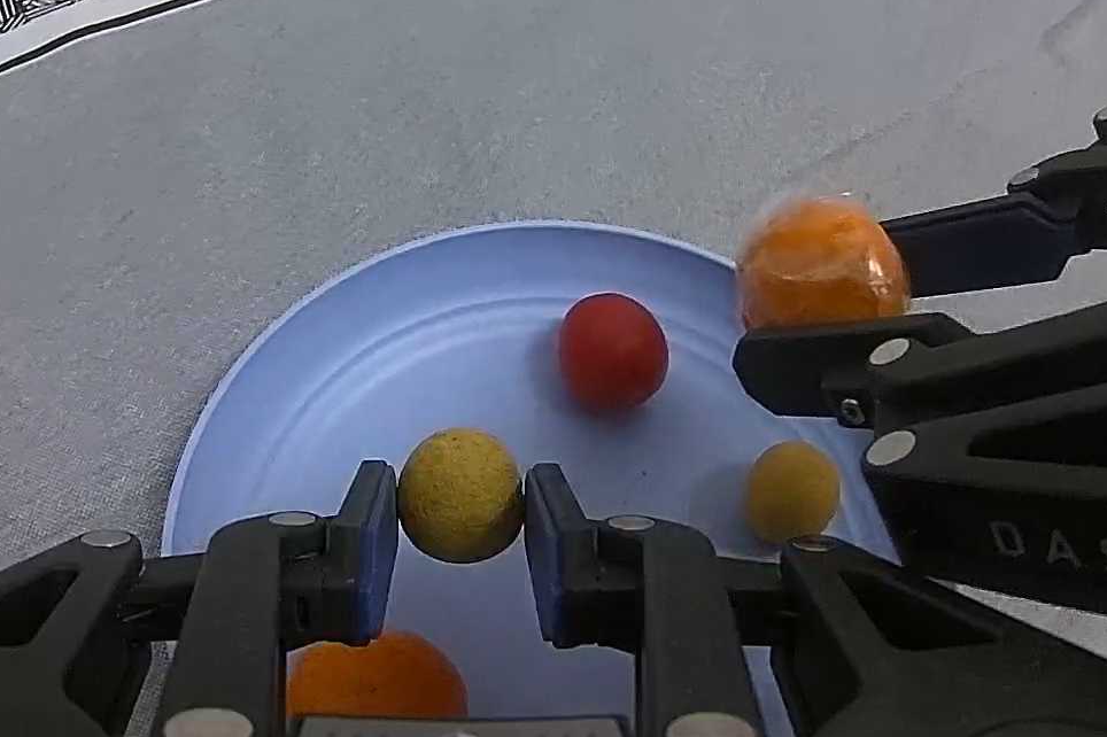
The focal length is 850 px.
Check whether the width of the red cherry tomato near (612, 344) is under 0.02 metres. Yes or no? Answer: no
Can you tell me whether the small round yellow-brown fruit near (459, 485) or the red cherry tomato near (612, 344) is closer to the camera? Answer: the small round yellow-brown fruit
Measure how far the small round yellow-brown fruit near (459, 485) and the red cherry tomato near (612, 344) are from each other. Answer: 9.7 centimetres
